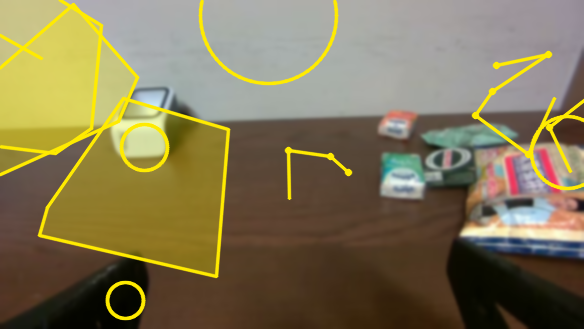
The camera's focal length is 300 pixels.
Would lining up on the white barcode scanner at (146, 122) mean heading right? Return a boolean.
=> False
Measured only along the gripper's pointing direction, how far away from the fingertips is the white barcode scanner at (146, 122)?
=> 38.0 cm.
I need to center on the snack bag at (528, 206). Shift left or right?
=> Right.
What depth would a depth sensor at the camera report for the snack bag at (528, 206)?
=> 29.5 cm.
